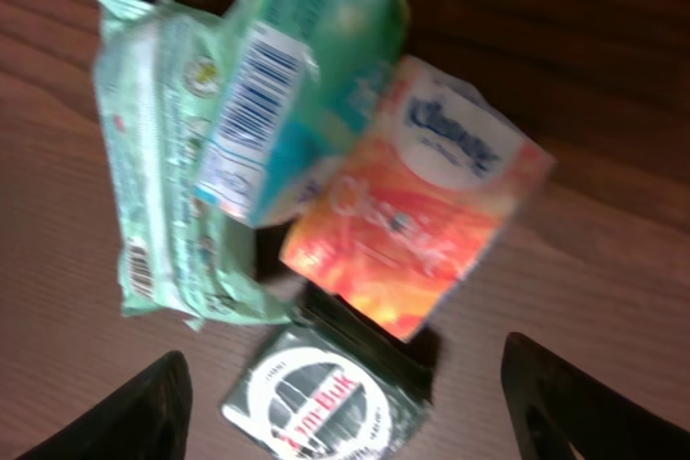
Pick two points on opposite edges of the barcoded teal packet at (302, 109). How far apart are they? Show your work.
Physical size ≈ 4.0 cm
Endpoints: (221, 94), (368, 121)
Size in pixels = √((368 - 221)² + (121 - 94)²) = 149 px
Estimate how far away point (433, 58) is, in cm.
13.7
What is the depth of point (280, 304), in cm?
14.6
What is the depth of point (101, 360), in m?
0.207
